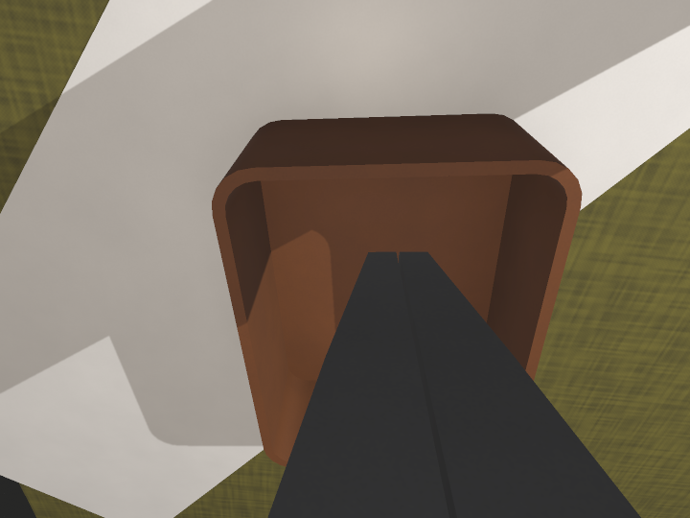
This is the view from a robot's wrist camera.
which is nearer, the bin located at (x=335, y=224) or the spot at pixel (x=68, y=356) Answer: The bin located at (x=335, y=224)
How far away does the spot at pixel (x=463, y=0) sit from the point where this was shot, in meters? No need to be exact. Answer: 0.17m
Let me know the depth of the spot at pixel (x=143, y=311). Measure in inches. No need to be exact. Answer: 10in
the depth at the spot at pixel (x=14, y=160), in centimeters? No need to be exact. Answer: 21cm
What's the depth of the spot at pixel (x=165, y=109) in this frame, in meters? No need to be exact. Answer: 0.20m
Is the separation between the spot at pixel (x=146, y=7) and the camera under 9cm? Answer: No
